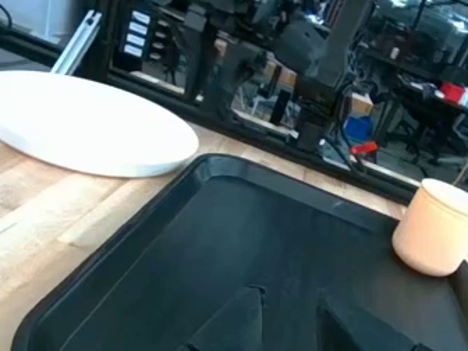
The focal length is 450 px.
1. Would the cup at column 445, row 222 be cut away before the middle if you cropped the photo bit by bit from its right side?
yes
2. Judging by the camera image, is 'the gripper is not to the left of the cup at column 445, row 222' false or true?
false
